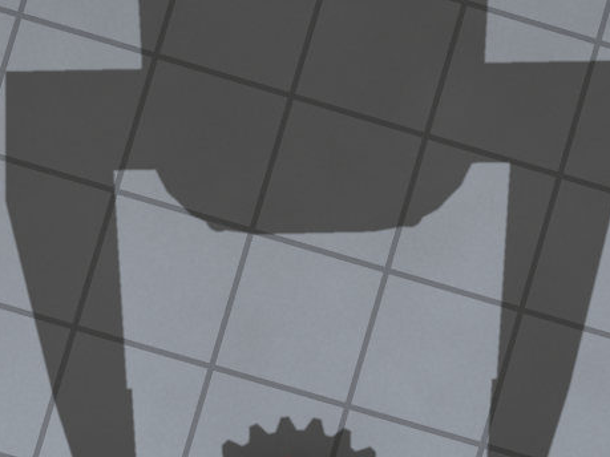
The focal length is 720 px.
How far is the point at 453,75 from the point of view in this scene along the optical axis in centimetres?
15.4

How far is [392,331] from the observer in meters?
0.153

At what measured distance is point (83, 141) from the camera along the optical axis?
15.3cm

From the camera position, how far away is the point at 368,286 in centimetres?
15.3

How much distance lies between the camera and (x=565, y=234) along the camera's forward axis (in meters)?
0.153

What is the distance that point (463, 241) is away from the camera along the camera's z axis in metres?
0.153

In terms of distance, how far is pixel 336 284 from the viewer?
0.153 metres

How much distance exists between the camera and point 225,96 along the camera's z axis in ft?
0.503
